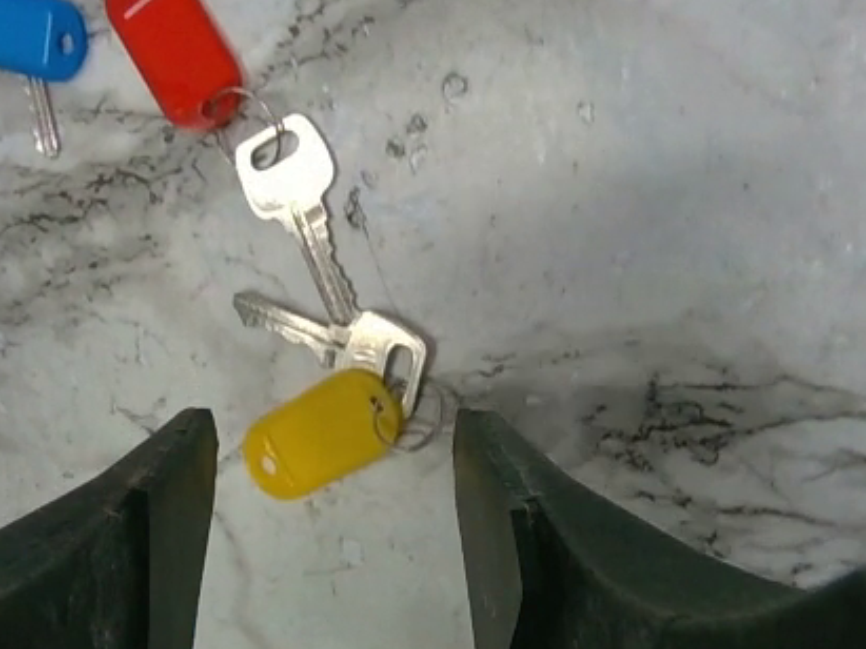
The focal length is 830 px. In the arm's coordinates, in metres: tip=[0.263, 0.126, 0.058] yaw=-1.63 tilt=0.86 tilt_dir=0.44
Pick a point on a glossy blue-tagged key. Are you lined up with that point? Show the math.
Glossy blue-tagged key: pixel (11, 28)
Where the gripper would land, going straight down: (435, 376)
Error right in the image ≈ -0.120 m
Error up in the image ≈ 0.086 m
Image right, in the arm's axes = (cos(yaw), sin(yaw)) = (cos(-1.63), sin(-1.63)) = (-0.059, -0.998)
Image up, in the arm's axes = (-sin(yaw), cos(yaw)) = (0.998, -0.059)
Move = error right × image right + error up × image up = -0.120 × (-0.059, -0.998) + 0.086 × (0.998, -0.059) = (0.093, 0.115) m
Goal = tip + move = (0.263, 0.126) + (0.093, 0.115) = (0.356, 0.241) m
Distance to move = √(0.093² + 0.115²) = 0.148 m
Lined up (within 0.02 m)? 0.148 ≥ 0.02, so no
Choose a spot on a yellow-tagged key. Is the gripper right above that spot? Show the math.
Yellow-tagged key: pixel (338, 428)
Where the gripper would land, going straight down: (435, 376)
Error right in the image ≈ -0.023 m
Error up in the image ≈ -0.014 m
Image right, in the arm's axes = (cos(yaw), sin(yaw)) = (cos(-1.63), sin(-1.63)) = (-0.059, -0.998)
Image up, in the arm's axes = (-sin(yaw), cos(yaw)) = (0.998, -0.059)
Move = error right × image right + error up × image up = -0.023 × (-0.059, -0.998) + (-0.014) × (0.998, -0.059) = (-0.013, 0.024) m
Goal = tip + move = (0.263, 0.126) + (-0.013, 0.024) = (0.250, 0.150) m
Distance to move = √((-0.013)² + 0.024²) = 0.027 m
Lined up (within 0.02 m)? 0.027 ≥ 0.02, so no
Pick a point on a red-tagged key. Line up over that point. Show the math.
Red-tagged key: pixel (173, 43)
Where the gripper would land, going straight down: (435, 376)
Error right in the image ≈ -0.065 m
Error up in the image ≈ 0.077 m
Image right, in the arm's axes = (cos(yaw), sin(yaw)) = (cos(-1.63), sin(-1.63)) = (-0.059, -0.998)
Image up, in the arm's axes = (-sin(yaw), cos(yaw)) = (0.998, -0.059)
Move = error right × image right + error up × image up = -0.065 × (-0.059, -0.998) + 0.077 × (0.998, -0.059) = (0.081, 0.060) m
Goal = tip + move = (0.263, 0.126) + (0.081, 0.060) = (0.344, 0.186) m
Distance to move = √(0.081² + 0.060²) = 0.101 m
Lined up before moving (within 0.02 m)? 0.101 ≥ 0.02, so no
